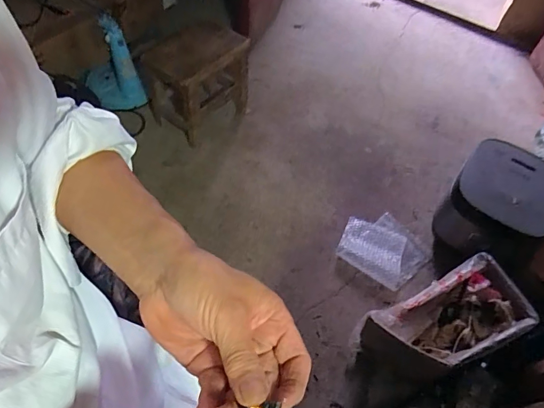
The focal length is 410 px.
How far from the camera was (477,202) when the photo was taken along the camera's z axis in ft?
3.329

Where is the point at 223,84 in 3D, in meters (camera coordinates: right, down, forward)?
(-0.157, -0.390, 1.355)

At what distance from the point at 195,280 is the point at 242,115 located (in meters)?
1.104

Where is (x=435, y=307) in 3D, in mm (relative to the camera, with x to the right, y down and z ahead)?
(369, 233, 921)

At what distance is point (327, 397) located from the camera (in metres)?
0.938

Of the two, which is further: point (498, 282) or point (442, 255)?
point (442, 255)

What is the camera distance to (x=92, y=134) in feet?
1.172

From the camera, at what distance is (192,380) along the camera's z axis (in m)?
0.528

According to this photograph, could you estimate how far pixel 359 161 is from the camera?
1355mm

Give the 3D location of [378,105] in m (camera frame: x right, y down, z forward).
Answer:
(0.390, -0.359, 1.490)

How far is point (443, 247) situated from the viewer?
1.132 m

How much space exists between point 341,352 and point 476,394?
0.955 ft

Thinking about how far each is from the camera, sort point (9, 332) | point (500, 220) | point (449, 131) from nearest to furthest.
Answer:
point (9, 332)
point (500, 220)
point (449, 131)

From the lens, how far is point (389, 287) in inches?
43.70

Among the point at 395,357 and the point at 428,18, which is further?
the point at 428,18

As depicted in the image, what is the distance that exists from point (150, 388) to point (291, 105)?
1.057 metres

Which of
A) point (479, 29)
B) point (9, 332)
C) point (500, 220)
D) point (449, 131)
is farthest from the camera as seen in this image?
point (479, 29)

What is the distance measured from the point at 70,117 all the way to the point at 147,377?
27.5 cm

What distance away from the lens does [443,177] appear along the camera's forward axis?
132.8 centimetres

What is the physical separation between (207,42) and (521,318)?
3.795ft

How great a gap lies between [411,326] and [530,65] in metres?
1.488

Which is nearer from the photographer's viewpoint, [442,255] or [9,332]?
[9,332]

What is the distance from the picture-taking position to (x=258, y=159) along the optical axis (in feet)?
4.235
